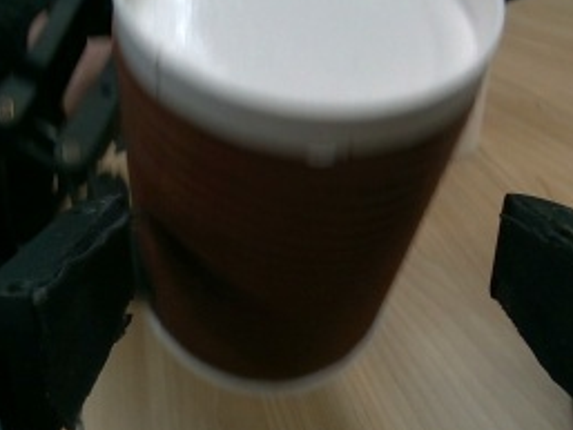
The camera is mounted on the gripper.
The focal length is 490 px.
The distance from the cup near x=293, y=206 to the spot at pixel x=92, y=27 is 11.5 cm.
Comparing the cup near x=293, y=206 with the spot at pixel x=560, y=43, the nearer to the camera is the cup near x=293, y=206.
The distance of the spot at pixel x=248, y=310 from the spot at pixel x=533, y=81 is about 38.9 cm.
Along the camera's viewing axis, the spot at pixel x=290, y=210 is 9.5 cm out.
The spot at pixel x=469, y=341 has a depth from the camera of 24.3 cm.
